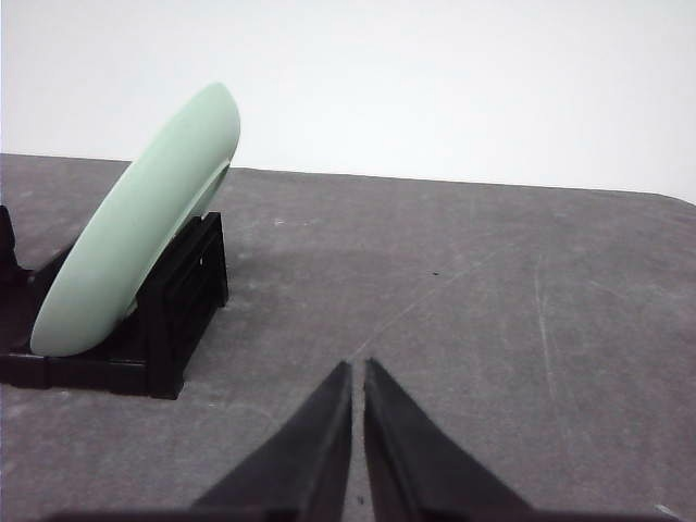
Query: How far apart are the surface at (260,136) and the surface at (250,321) in real space, point to point? Report lengths in cm.
Result: 40 centimeters
Query: What's the spatial distance between the surface at (10,28) and the surface at (194,25)? Report lengths in cm.
Result: Approximately 25 centimeters.
Query: What's the distance from my viewpoint to the surface at (250,321)? Report lengths in cm.
Result: Somewhere near 38 centimeters.
Query: the camera and the surface at (194,25) less than 100 centimeters apart? Answer yes or no.
Result: Yes
Query: Can you tell how far the surface at (260,136) is from the camera? Report lengths in cm.
Result: It's 71 centimeters away.
